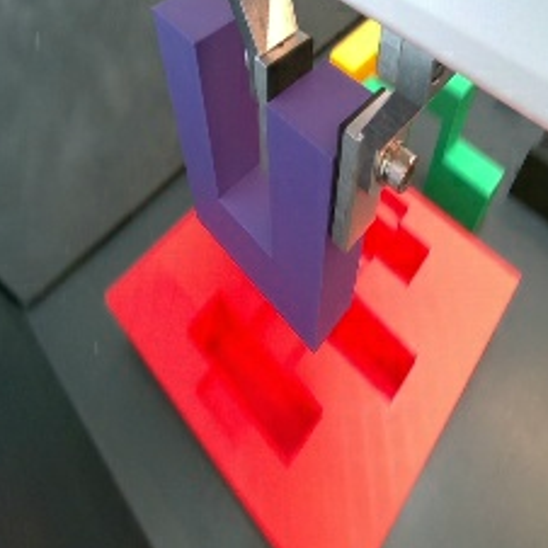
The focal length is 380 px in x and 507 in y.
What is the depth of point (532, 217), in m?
0.388
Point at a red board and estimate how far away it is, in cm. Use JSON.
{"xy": [326, 449], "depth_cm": 24.0}
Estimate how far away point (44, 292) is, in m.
0.354
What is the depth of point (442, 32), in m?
0.067
